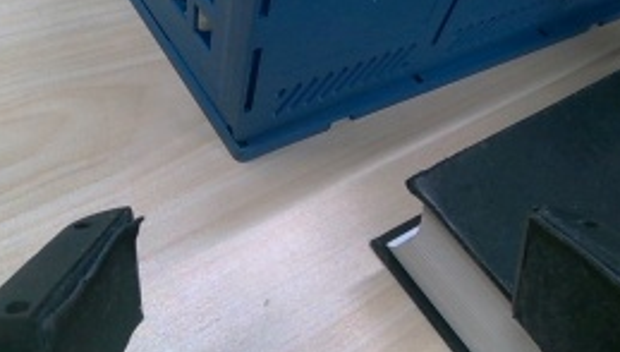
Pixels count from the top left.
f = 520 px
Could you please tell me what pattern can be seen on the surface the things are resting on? A pale wood grain.
the depth at the spot at (276, 326) in cm? Return JSON. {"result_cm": 15.0}
Where along the depth axis is the spot at (331, 336), counting from the camera in cm? Return JSON. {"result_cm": 15.2}
Of the two, the spot at (22, 326) and the holder located at (365, 3), which is closest to the camera? Return JSON. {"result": "spot at (22, 326)"}
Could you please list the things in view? A blue plastic crate, a dark hardcover book, a light wooden surface and two dark gripper fingers are in view.
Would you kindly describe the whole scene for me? A blue plastic crate and a thick book with a dark cover rest on a light wooden surface. The crate is at the top of the view and the book is on the right. Two dark gripper fingers reach in from the lower left and lower right.
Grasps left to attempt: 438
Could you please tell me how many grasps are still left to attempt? 438 grasps
